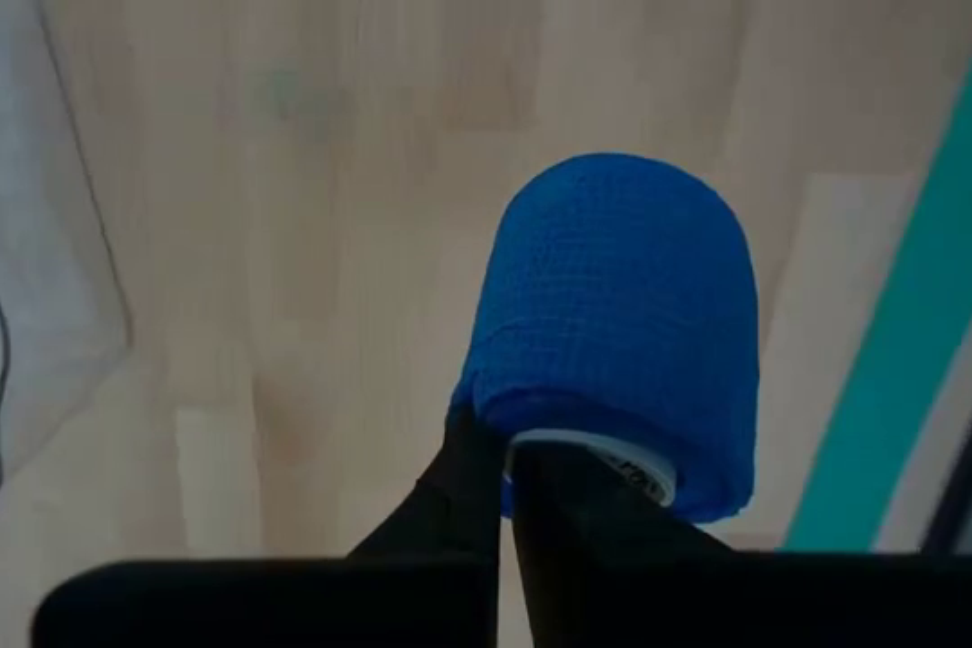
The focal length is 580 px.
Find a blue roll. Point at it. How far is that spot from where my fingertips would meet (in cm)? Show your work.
Where the fingertips would meet: pixel (500, 431), depth: about 11.0 cm
Blue roll: pixel (612, 353), depth: about 8.8 cm
Forward = object depth - fingertip depth = 8.8 - 11.0 = -2.2 cm
Right of the fingertips: about 1.5 cm
Down from the fingertips: about -1.5 cm
Distance = sqrt(forward^2 + right^2 + down^2) = sqrt((-2.2)^2 + 1.5^2 + (-1.5)^2) = 3.1 cm
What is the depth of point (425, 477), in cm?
7.4
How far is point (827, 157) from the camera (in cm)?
26.4
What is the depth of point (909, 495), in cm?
32.7
